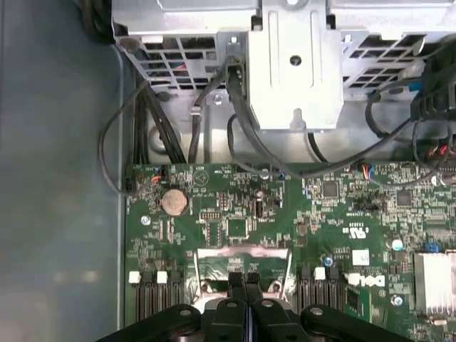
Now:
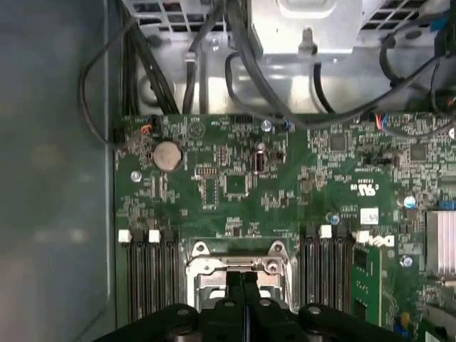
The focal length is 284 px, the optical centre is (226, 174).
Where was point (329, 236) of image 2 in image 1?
[323, 277]
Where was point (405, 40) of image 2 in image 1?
[389, 95]
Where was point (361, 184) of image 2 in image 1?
[352, 228]
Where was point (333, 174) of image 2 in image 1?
[326, 218]
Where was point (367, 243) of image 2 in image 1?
[358, 284]
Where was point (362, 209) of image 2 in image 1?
[353, 251]
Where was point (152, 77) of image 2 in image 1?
[161, 128]
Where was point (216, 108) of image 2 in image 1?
[219, 156]
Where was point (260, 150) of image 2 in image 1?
[259, 198]
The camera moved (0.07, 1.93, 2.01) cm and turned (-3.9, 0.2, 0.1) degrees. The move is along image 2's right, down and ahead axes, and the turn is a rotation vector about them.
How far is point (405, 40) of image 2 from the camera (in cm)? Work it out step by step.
Match in image 1: (389, 95)
Lens distortion: small
Corrected for the turn = (389, 95) rotated by (3.9, -0.2, -0.1) degrees = (391, 74)
Parallax in y = 74 - 40 = 34 px
Pixels from centre = 74 - 174 = -100 px
Depth = (focal length * move down - pixels from centre * move ahead) / parallax = (284 * 1.93 - (-100) * 2.01) / 34 = (548.12 - (-201)) / 34 = 749.12 / 34 = 22.0 cm
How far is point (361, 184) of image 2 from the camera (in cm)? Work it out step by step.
Match in image 1: (352, 228)
Lens distortion: small
Corrected for the turn = (352, 228) rotated by (3.9, -0.2, -0.1) degrees = (350, 208)
Parallax in y = 208 - 184 = 24 px
Pixels from centre = 208 - 174 = 34 px
Depth = (focal length * move down - pixels from centre * move ahead) / parallax = (284 * 1.93 - 34 * 2.01) / 24 = (548.12 - 68.34) / 24 = 479.78 / 24 = 20.0 cm
